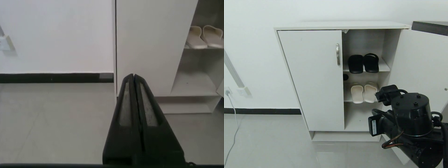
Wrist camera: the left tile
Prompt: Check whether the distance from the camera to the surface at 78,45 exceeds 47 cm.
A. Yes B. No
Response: A. Yes

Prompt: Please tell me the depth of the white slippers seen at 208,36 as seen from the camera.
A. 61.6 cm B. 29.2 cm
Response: A. 61.6 cm

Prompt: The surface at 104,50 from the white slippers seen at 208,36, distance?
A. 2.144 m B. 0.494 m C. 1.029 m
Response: B. 0.494 m

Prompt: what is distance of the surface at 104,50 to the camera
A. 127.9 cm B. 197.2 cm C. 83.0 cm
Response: C. 83.0 cm

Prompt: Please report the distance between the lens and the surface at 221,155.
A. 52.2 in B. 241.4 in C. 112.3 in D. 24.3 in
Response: D. 24.3 in

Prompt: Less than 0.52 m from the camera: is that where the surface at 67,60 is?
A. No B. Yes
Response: A. No

